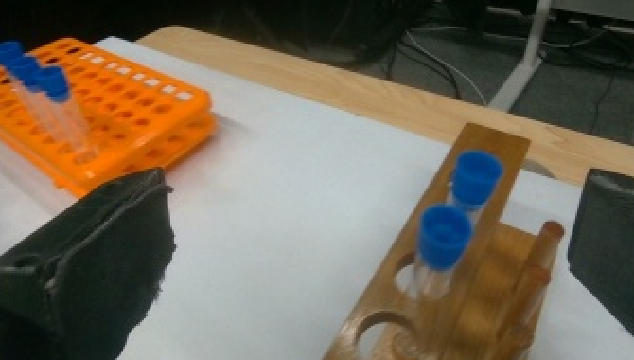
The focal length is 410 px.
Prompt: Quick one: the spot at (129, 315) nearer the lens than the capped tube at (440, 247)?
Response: yes

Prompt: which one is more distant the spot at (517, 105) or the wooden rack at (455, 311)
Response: the spot at (517, 105)

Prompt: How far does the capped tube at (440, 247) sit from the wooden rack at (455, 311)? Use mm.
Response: 42 millimetres

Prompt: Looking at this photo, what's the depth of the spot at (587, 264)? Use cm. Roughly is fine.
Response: 8 centimetres

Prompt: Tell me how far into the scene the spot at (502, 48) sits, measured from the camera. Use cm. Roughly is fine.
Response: 169 centimetres

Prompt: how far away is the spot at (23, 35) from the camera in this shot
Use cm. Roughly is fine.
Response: 100 centimetres

